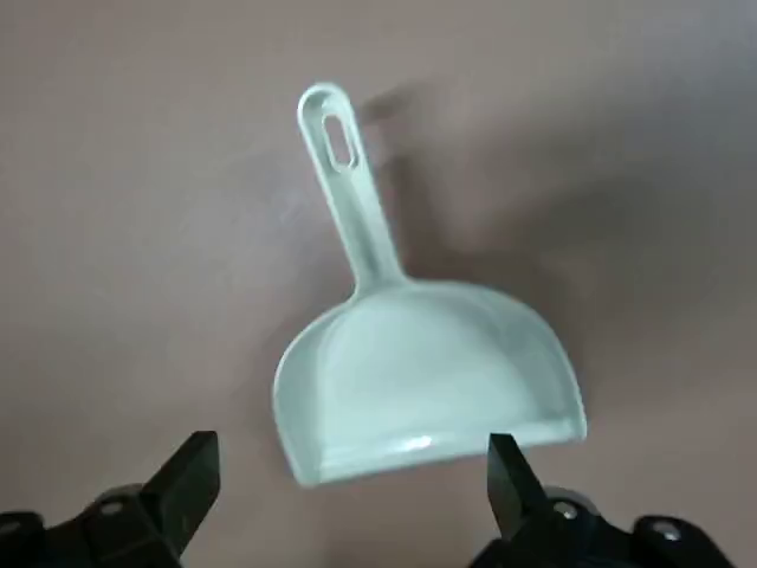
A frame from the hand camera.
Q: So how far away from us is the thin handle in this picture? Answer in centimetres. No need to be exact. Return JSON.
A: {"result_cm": 32}
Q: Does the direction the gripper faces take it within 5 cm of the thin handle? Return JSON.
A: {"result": false}
